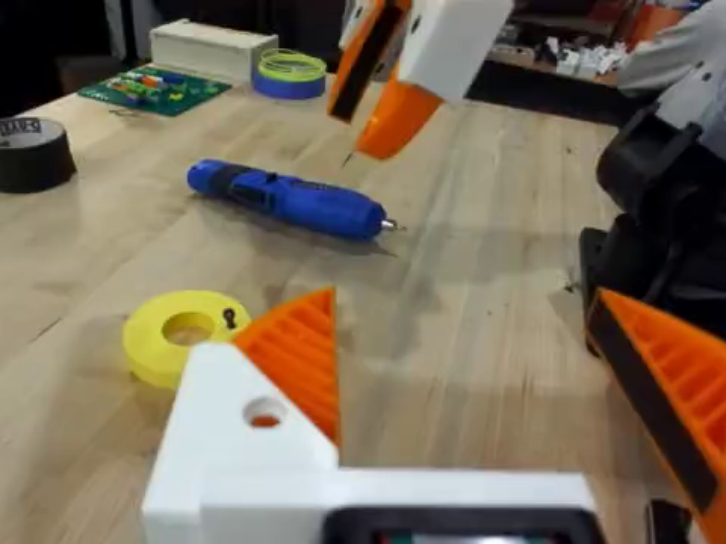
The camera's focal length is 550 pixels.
**Question:** The point at <452, 91> and the point at <462, 213>: distance? Use centimetres. Return JSON.
**Answer:** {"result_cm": 32.8}

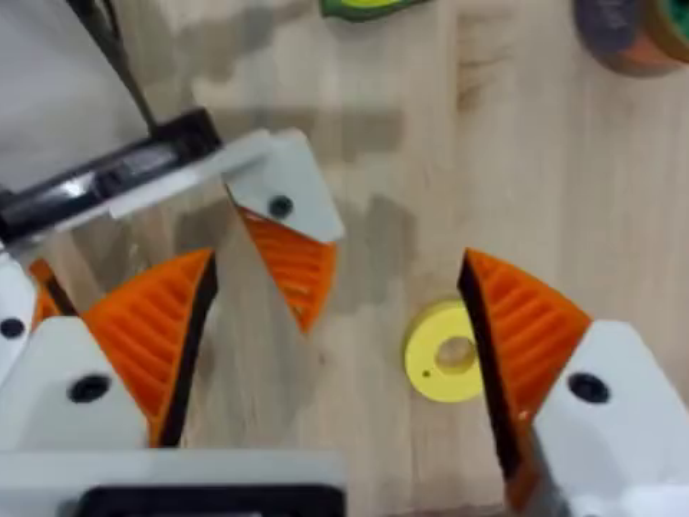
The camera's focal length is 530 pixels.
**Question:** The point at <477, 382> and the point at <329, 144>: distance? Use centimetres. Return JSON.
**Answer:** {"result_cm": 23.9}

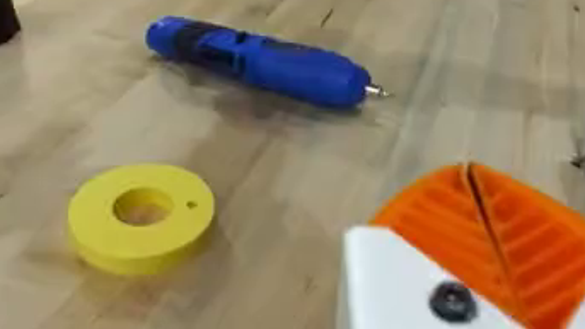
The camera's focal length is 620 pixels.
**Question:** The point at <464, 48> and the point at <77, 193>: distance? Use centimetres. Return JSON.
**Answer:** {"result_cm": 43.0}

